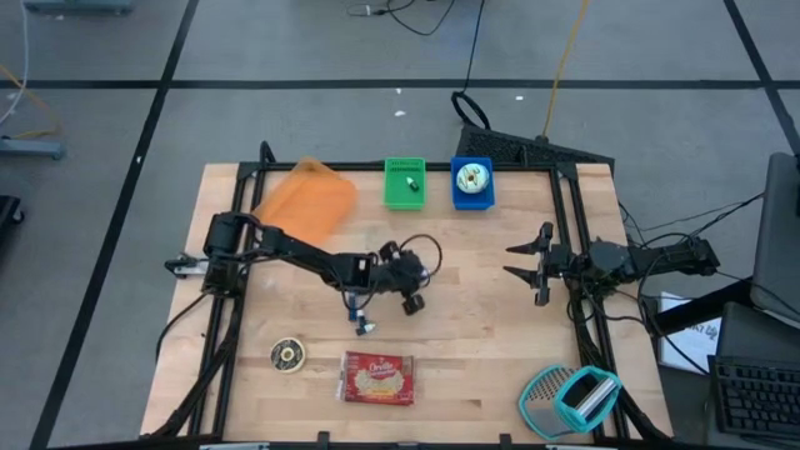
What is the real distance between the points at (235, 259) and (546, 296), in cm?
60.6
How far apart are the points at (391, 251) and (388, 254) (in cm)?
1.4
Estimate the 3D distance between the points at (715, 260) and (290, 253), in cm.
94.6
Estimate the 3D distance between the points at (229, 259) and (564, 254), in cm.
63.4
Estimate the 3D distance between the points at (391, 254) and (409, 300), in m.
0.119
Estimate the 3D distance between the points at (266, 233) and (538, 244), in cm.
55.9
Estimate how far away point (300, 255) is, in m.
0.741
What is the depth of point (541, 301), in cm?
81.8
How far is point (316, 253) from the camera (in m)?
0.772
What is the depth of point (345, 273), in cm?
81.1
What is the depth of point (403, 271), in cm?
82.4
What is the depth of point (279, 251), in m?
0.706
